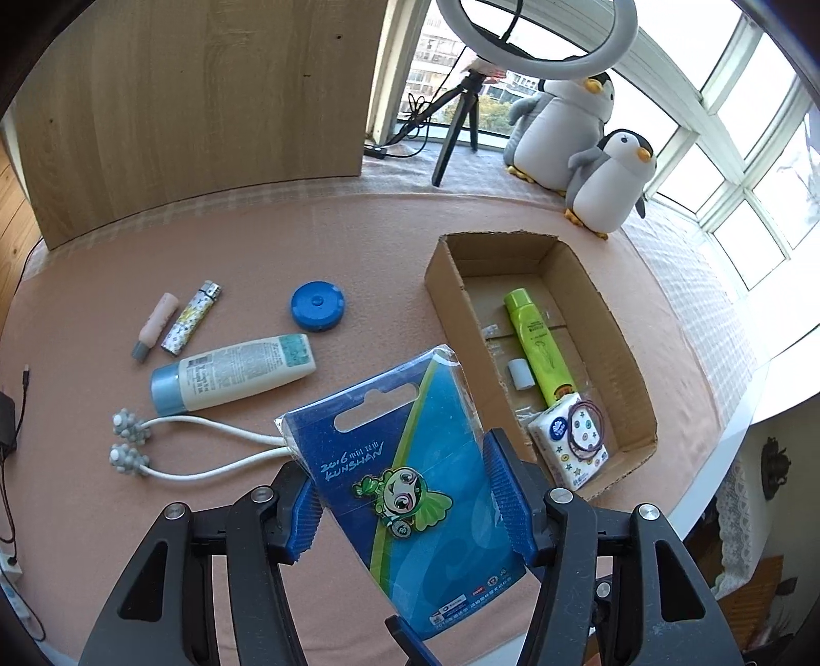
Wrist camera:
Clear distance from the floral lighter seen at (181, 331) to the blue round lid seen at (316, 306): 7.8cm
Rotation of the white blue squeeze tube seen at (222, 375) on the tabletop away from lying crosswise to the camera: 22 deg
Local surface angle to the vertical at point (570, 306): 10 deg
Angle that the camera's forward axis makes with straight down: 32 deg
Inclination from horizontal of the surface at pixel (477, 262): 80 deg
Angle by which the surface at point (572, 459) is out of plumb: 70 deg
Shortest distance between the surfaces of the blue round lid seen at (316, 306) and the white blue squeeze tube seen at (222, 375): 1.5cm
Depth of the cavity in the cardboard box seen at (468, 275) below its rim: 6.0cm
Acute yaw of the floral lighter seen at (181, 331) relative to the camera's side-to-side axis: 72 deg
